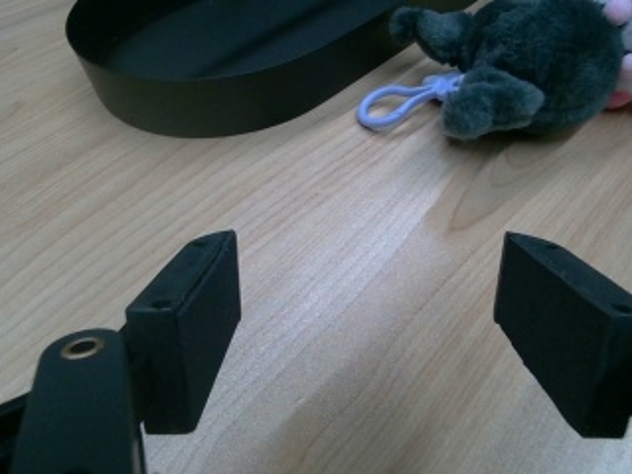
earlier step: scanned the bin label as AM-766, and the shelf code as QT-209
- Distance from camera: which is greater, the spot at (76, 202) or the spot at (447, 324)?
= spot at (76, 202)
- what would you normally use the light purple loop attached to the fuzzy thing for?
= clipping it onto a bag or keys
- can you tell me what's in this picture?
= a gripper's two black jaws are open over a light wood surface, with a dark fuzzy plush on a lavender clip and a black rounded tray further back.
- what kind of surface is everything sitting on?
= a light wood-grain surface
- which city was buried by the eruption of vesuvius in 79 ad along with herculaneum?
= pompeii
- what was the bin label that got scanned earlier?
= AM-766
